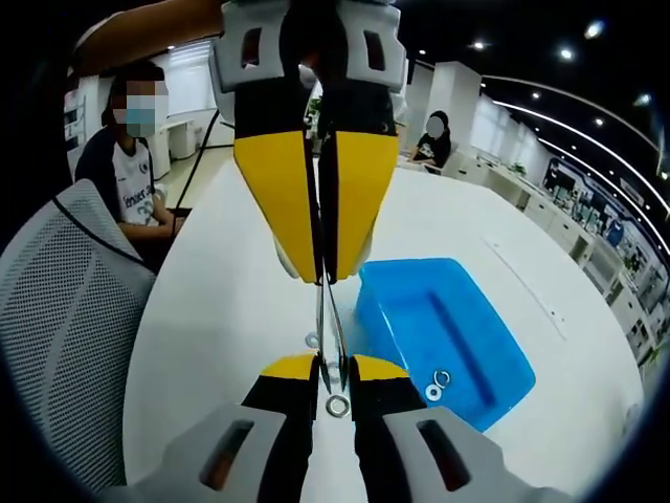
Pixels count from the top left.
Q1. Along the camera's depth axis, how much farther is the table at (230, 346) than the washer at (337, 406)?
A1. 2 centimetres

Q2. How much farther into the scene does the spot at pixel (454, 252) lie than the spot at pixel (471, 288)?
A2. 15 centimetres

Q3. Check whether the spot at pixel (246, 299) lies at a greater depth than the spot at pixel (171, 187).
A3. No

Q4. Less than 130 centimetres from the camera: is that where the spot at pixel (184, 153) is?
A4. No

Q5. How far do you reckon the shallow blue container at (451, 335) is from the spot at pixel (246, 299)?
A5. 22 centimetres

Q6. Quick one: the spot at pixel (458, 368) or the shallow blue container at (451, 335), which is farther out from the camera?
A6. The shallow blue container at (451, 335)

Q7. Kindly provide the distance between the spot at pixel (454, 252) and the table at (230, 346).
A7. 35 centimetres

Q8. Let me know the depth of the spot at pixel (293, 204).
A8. 6 centimetres

